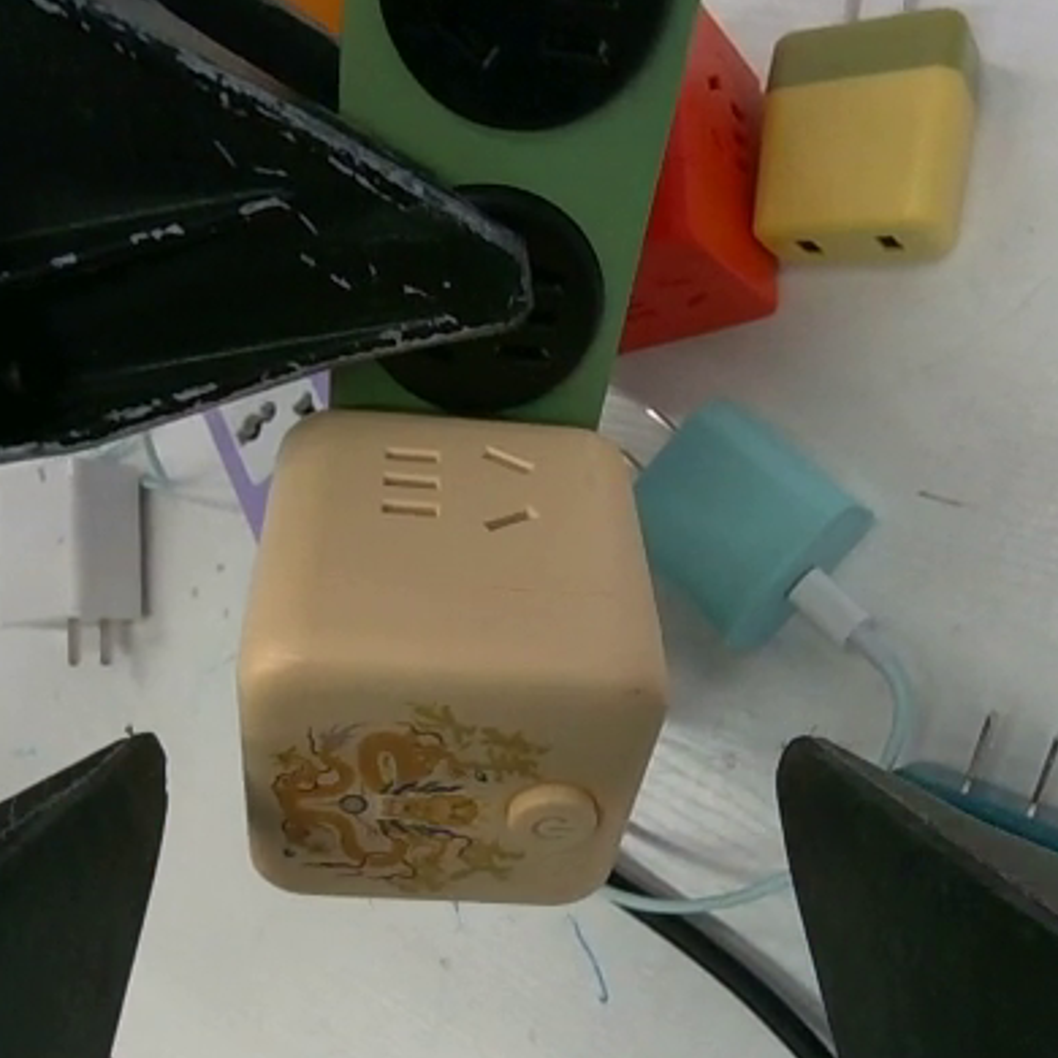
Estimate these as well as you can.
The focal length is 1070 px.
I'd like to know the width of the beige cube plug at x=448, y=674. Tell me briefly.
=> 52 millimetres wide.
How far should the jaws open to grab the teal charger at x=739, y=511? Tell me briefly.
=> About 43 millimetres.
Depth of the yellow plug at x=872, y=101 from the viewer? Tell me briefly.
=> Roughly 220 millimetres from the viewpoint.
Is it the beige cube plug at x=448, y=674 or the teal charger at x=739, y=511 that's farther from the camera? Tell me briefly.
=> The teal charger is the more distant one.
